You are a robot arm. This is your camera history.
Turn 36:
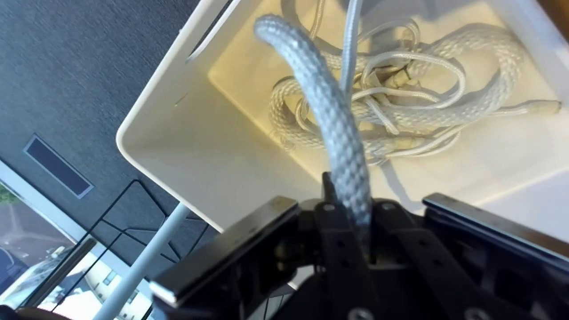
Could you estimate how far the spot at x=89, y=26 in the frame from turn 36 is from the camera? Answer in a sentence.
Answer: That's 59.5 inches.
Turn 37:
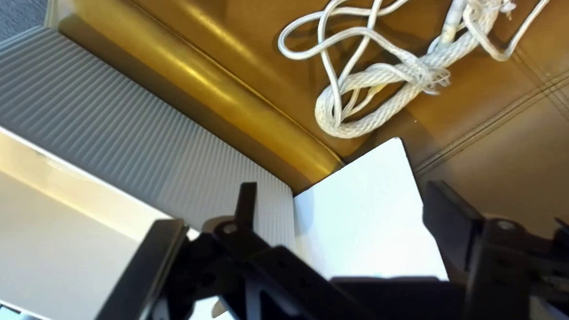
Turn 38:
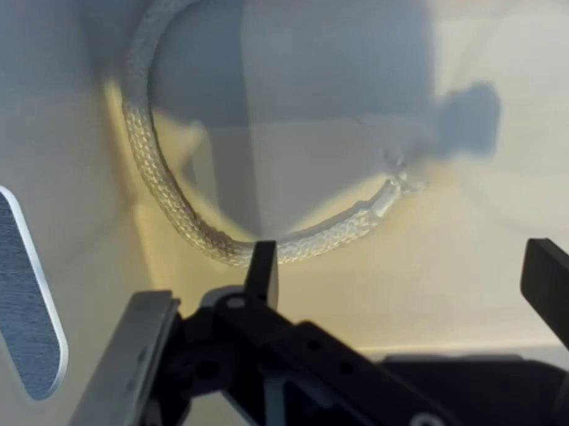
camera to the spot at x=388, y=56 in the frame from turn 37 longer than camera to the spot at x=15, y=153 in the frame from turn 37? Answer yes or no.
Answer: no
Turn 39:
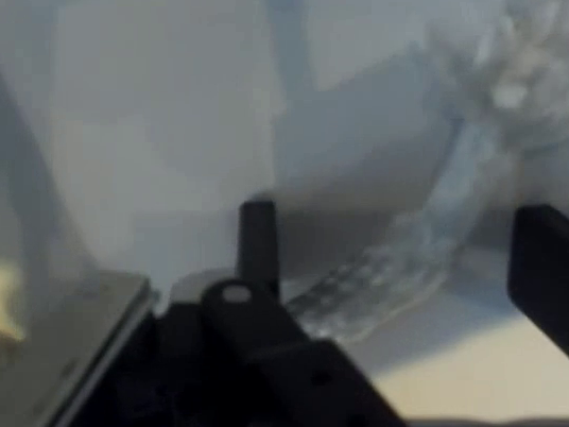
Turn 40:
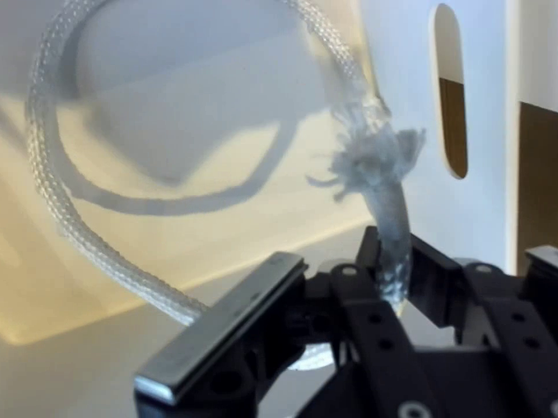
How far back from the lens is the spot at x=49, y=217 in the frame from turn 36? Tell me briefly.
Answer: Roughly 106.2 inches from the viewpoint.
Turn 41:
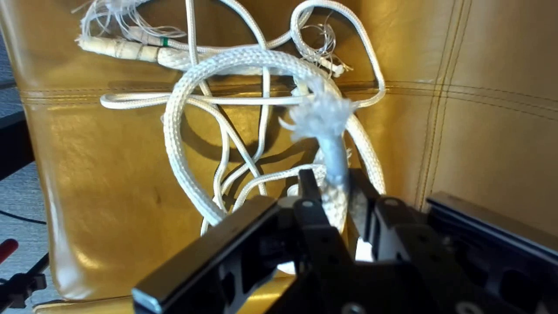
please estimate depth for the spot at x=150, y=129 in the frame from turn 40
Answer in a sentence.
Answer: The camera is 12.3 inches from the spot at x=150, y=129 in the frame from turn 40.
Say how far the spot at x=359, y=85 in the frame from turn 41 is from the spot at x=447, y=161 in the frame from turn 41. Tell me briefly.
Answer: Roughly 4.5 inches.
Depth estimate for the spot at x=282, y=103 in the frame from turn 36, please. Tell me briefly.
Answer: Looks like 15.8 inches.
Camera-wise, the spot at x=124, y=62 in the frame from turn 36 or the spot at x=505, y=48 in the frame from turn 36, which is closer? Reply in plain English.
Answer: The spot at x=505, y=48 in the frame from turn 36, it seems.
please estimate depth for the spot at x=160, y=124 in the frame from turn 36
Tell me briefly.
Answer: 13.6 inches or so.
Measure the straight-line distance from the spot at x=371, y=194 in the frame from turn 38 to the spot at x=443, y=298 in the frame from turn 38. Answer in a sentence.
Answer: The distance is about 3.8 inches.
